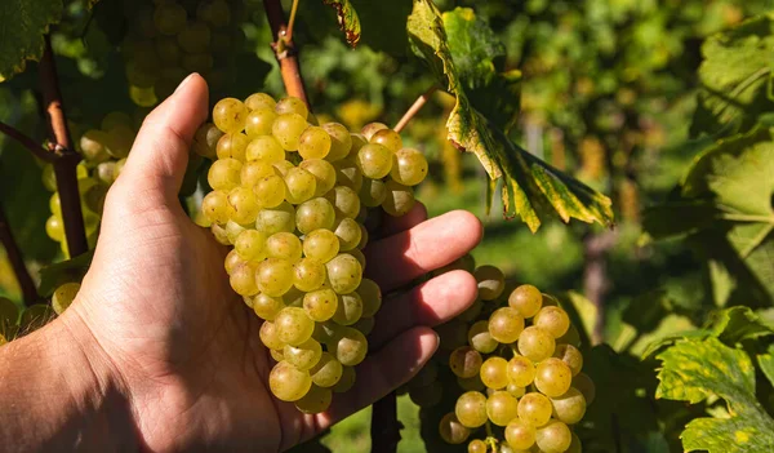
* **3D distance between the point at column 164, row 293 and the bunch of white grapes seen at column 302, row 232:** 7 centimeters.
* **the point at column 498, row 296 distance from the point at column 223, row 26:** 19 centimeters.
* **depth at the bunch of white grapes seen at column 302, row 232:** 57 centimeters.
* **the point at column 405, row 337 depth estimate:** 60 centimeters.
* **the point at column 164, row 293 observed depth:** 58 centimeters.
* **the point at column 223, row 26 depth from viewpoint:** 64 centimeters.
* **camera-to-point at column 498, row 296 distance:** 62 centimeters.
